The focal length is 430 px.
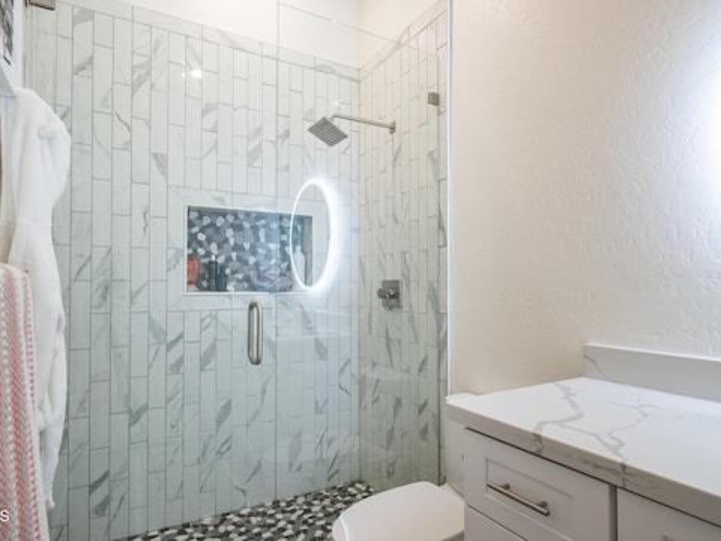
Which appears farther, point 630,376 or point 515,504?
point 630,376

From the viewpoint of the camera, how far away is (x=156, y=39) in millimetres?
2106

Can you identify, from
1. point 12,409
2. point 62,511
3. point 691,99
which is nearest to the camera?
point 12,409

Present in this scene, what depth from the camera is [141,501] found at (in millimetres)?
2046

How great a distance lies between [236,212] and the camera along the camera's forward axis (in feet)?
7.09

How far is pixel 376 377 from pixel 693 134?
1.67m

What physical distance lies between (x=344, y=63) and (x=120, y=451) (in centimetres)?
215

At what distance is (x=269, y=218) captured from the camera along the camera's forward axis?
2138 millimetres

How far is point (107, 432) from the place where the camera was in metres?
2.01

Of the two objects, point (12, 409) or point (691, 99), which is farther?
point (691, 99)

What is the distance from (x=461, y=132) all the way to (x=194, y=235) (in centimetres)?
134

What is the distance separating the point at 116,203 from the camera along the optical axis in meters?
2.05

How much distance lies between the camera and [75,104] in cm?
199

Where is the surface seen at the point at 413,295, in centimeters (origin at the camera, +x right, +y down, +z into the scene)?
(26, 12, 202)

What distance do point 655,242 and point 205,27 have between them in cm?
225

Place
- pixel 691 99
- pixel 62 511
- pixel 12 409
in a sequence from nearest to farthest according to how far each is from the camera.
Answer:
pixel 12 409 → pixel 691 99 → pixel 62 511

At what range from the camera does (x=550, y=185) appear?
4.55ft

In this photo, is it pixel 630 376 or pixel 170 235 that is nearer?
pixel 630 376

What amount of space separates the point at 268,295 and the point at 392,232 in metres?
0.68

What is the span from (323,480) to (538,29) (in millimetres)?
2251

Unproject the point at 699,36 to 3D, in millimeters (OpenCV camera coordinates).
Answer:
(837, -577, 985)

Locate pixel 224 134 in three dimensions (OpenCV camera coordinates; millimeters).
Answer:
(-666, -678, 2202)

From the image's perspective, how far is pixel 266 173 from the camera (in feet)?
7.25
